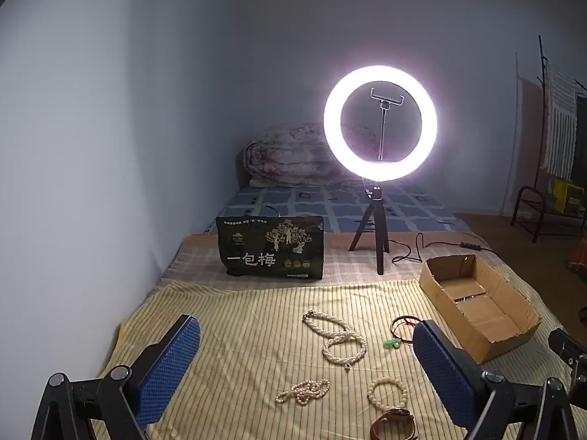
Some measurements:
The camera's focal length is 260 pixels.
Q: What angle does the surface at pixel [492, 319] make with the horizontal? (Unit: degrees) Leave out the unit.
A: 5
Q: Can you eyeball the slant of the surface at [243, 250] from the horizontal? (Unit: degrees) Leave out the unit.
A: 78
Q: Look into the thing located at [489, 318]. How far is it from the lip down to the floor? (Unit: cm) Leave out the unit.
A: 5.7
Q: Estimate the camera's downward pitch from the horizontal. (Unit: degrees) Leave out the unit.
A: 23
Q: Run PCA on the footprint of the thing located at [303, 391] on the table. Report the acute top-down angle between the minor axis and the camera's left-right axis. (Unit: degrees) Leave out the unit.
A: 67
